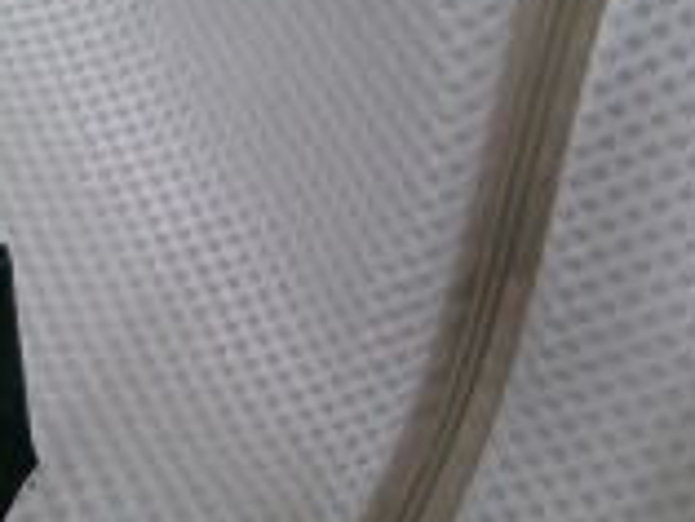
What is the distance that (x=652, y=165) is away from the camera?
6.21 inches

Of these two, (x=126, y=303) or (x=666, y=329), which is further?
(x=126, y=303)

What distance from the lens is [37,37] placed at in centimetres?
20.5

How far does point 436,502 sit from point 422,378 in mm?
22

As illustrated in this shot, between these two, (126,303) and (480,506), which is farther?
(126,303)

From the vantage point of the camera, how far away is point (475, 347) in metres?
0.166

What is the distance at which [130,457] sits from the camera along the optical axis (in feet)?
0.561

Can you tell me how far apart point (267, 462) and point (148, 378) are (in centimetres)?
2.8

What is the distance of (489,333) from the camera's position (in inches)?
6.52

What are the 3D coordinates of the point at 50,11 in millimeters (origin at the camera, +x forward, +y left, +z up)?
(206, 62, 52)

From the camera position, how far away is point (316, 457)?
0.167 metres

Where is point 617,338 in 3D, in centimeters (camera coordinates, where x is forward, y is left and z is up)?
(15.8, -4.5, -1.3)

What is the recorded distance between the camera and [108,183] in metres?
0.194

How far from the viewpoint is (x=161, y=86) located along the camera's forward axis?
0.647 ft

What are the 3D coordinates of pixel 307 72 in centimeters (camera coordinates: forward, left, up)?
(18.4, 0.7, 3.6)

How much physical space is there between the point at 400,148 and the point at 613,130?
0.124 ft

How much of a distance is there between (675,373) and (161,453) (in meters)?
0.089

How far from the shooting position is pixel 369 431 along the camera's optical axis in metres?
0.167

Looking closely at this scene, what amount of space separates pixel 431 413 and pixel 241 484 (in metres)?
0.035

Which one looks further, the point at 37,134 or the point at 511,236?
the point at 37,134
